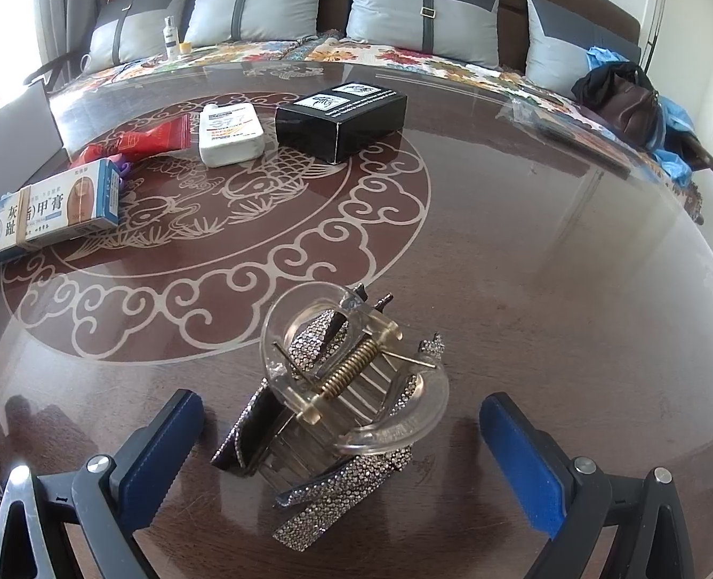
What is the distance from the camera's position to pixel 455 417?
11.6 centimetres

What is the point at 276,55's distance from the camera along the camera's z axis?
72.5 cm

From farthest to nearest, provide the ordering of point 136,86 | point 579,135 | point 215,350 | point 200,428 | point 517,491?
point 136,86
point 579,135
point 215,350
point 200,428
point 517,491

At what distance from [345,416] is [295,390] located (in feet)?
0.046

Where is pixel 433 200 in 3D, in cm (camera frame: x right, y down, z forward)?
(5.0, -5.7, 20.2)

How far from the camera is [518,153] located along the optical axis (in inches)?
10.81

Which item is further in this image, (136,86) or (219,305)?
(136,86)

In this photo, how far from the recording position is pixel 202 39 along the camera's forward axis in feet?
2.904

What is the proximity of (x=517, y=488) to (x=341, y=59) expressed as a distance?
36.60 inches

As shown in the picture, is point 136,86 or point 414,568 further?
point 136,86

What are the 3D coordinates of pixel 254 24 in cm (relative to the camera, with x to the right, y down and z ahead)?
(-35.2, -97.1, 86.1)

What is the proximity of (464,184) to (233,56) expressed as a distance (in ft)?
3.006

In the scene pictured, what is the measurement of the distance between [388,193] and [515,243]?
0.086m

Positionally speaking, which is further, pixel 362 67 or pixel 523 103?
pixel 362 67

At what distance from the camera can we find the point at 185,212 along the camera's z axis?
6.95 inches

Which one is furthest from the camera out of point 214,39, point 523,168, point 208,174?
point 214,39

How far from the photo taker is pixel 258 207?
0.599 ft

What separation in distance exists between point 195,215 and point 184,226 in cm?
1.1

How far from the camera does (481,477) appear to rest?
10.2 cm

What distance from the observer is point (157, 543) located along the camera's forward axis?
0.238 feet

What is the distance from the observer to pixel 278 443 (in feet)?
0.304

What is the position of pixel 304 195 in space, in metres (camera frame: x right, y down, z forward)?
(-0.031, -0.057, 0.193)

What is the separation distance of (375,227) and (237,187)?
0.093 metres
